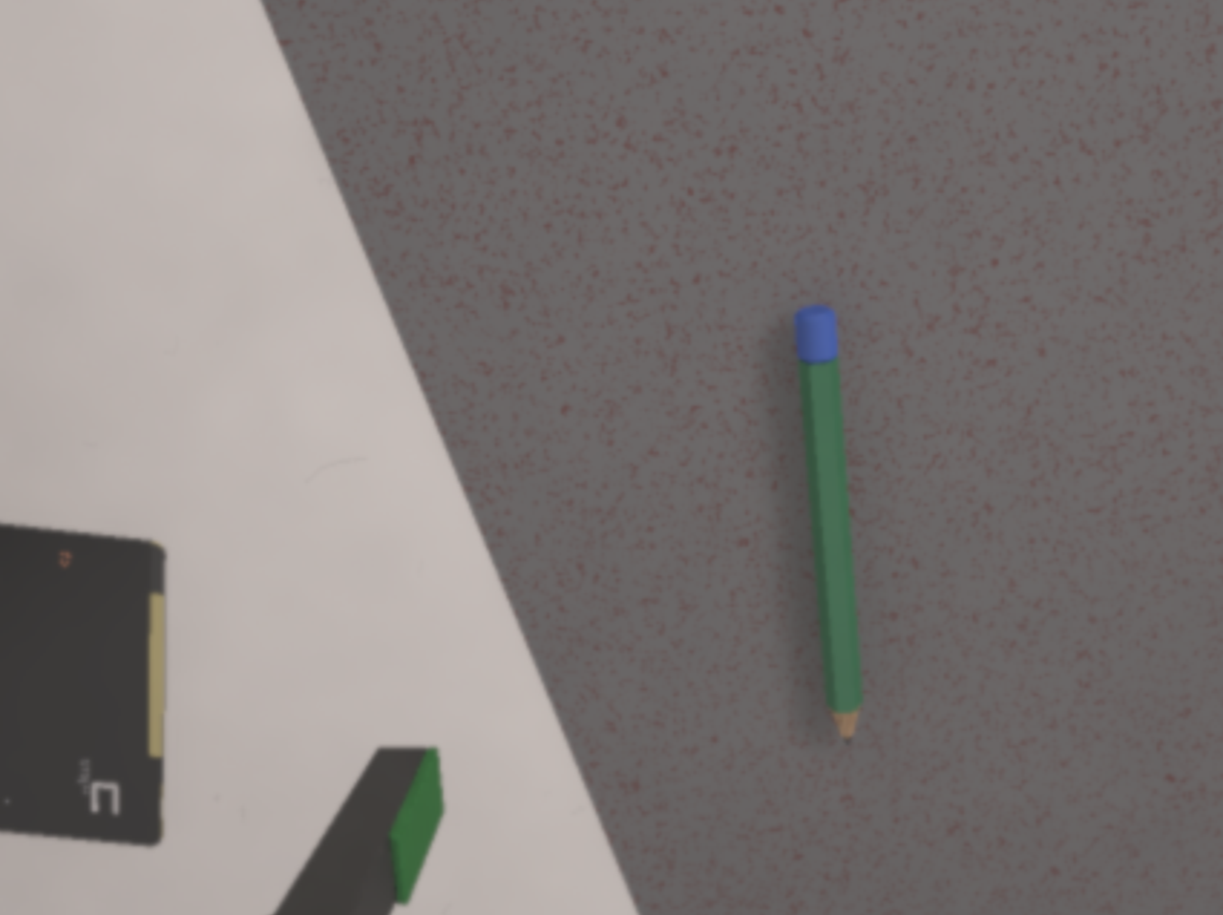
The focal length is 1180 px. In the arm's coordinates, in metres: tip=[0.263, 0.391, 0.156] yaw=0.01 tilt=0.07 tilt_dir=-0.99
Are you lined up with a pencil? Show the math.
Pencil: pixel (830, 513)
Where the gripper would land: (777, 420)
Gap right in the image ≈ 0.011 m
Gap up in the image ≈ -0.020 m
Image right, in the arm's axes = (cos(yaw), sin(yaw)) = (cos(0.01), sin(0.01)) = (1.000, 0.010)
Image up, in the arm's axes = (-sin(yaw), cos(yaw)) = (-0.010, 1.000)
Move = gap right × image right + gap up × image up = 0.011 × (1.000, 0.010) + (-0.020) × (-0.010, 1.000) = (0.011, -0.020) m
New position = tip + move = (0.263, 0.391) + (0.011, -0.020) = (0.274, 0.371) m
Length of the move = √(0.011² + (-0.020)²) = 0.023 m
Lined up (within 0.02 m)? 0.023 ≥ 0.02, so no
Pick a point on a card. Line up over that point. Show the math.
Card: pixel (47, 680)
Where the gripper would land: (777, 420)
Gap right in the image ≈ -0.177 m
Gap up in the image ≈ -0.059 m
Image right, in the arm's axes = (cos(yaw), sin(yaw)) = (cos(0.01), sin(0.01)) = (1.000, 0.010)
Image up, in the arm's axes = (-sin(yaw), cos(yaw)) = (-0.010, 1.000)
Move = gap right × image right + gap up × image up = -0.177 × (1.000, 0.010) + (-0.059) × (-0.010, 1.000) = (-0.176, -0.061) m
New position = tip + move = (0.263, 0.391) + (-0.176, -0.061) = (0.087, 0.330) m
Length of the move = √((-0.176)² + (-0.061)²) = 0.186 m
Lined up before moving (within 0.02 m)? 0.186 ≥ 0.02, so no
